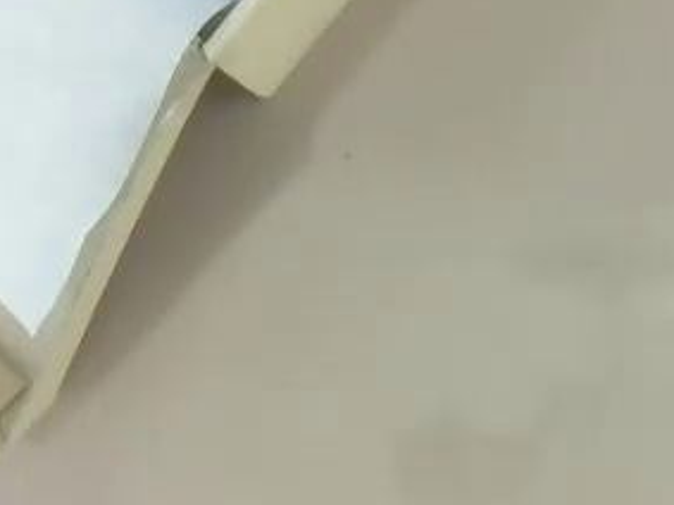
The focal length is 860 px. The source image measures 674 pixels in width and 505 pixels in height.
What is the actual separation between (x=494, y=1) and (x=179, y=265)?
0.612ft

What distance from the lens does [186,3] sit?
268 mm

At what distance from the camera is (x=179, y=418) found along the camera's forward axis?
1.316 feet

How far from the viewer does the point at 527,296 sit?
0.382 m

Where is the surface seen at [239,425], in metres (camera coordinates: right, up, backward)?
(-0.047, -0.081, -0.399)

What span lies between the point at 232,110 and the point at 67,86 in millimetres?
114

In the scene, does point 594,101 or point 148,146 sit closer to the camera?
point 148,146

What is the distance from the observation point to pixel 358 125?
38.3 centimetres

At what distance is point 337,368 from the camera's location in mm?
392

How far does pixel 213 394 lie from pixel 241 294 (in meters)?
0.050

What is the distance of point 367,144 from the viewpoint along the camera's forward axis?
0.383m

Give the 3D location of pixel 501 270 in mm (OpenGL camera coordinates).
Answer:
(74, -8, -382)

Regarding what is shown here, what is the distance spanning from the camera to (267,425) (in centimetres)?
39.8

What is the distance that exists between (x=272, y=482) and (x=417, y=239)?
0.134 metres

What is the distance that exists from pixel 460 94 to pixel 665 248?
0.384 ft

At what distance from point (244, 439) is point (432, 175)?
151mm

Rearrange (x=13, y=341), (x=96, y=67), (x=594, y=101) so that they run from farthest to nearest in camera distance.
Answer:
(x=13, y=341)
(x=594, y=101)
(x=96, y=67)

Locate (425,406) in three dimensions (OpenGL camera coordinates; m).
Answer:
(0.040, -0.070, -0.390)

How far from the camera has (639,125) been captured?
372mm

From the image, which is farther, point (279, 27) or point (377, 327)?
point (377, 327)

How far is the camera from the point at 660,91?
14.57 inches

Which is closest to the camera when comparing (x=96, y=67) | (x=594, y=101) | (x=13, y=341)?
(x=96, y=67)

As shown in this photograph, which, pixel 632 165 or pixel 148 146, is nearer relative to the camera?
pixel 148 146
